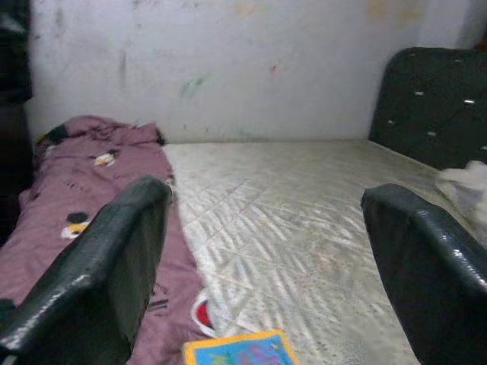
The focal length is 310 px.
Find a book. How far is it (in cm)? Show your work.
Pixel: (242, 350)
Opposite edges: (183, 347), (290, 347)
Size in the image = 290 − 183 = 107 px
Real size ≈ 14.9 cm
Depth = focal length × real size ÷ size in the image = 310 × 14.9 ÷ 107 = 43.2 cm
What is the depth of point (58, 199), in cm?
79.6
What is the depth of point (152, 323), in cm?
44.6
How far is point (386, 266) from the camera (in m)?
0.087
